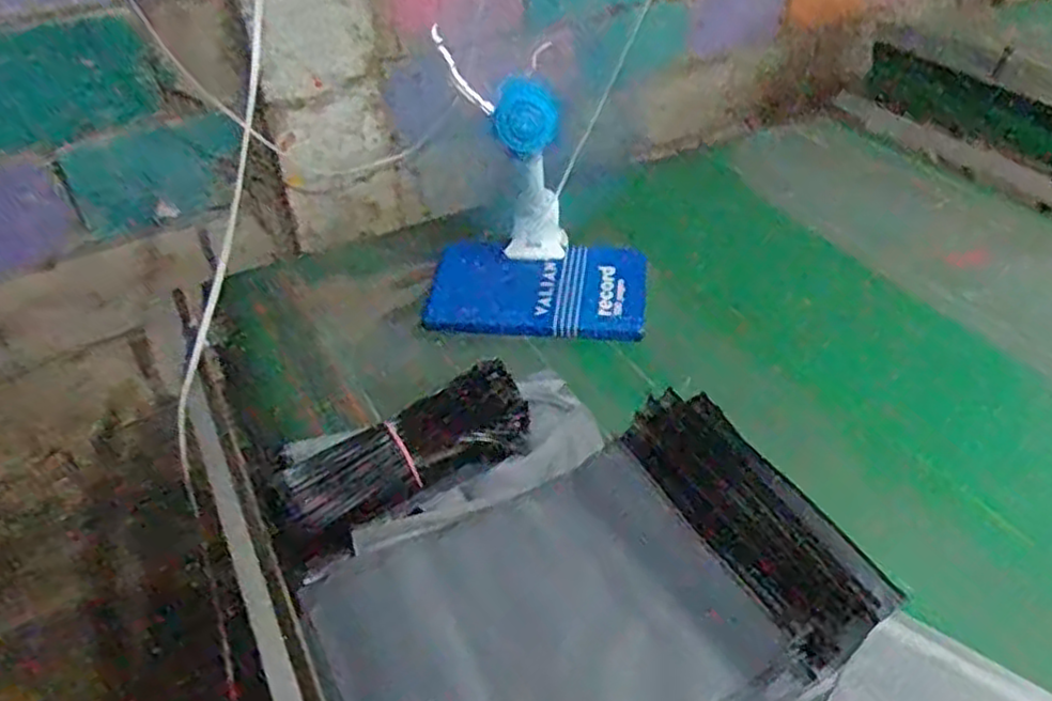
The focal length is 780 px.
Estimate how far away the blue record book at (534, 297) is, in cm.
104.5
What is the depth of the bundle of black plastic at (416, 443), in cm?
81.4
